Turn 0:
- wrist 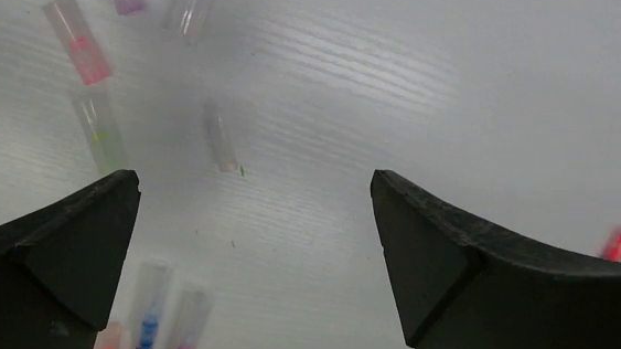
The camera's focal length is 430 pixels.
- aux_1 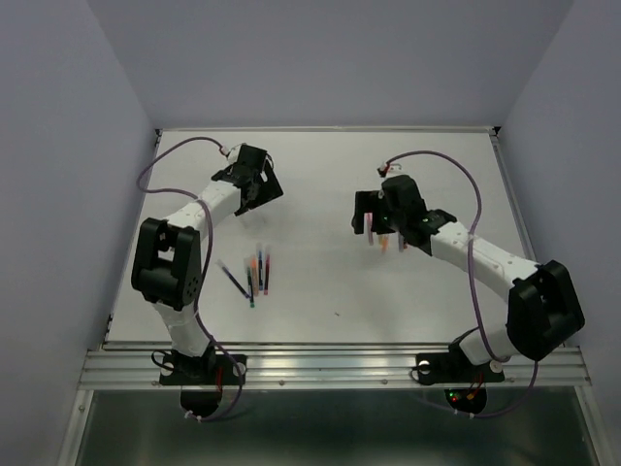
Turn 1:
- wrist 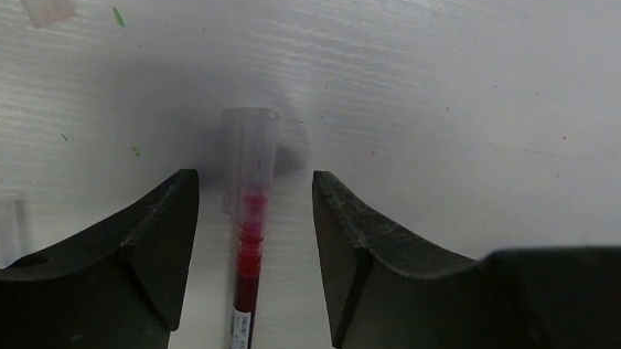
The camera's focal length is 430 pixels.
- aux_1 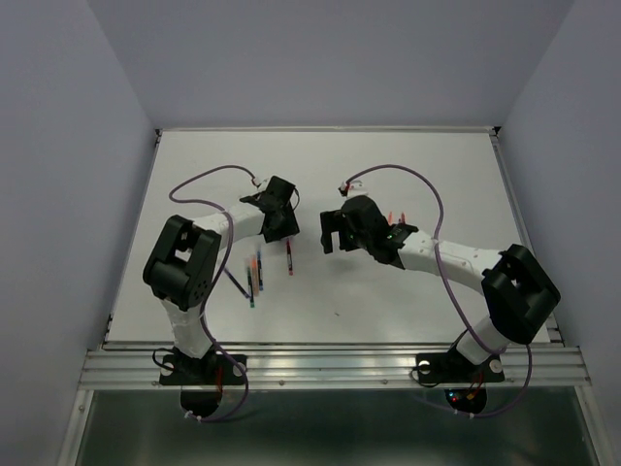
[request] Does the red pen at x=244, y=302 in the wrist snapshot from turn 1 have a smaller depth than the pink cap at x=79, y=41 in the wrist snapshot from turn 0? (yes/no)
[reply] yes
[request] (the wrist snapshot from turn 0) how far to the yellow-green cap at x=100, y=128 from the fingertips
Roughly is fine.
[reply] 10 centimetres
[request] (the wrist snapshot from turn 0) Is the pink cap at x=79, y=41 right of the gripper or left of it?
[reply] left
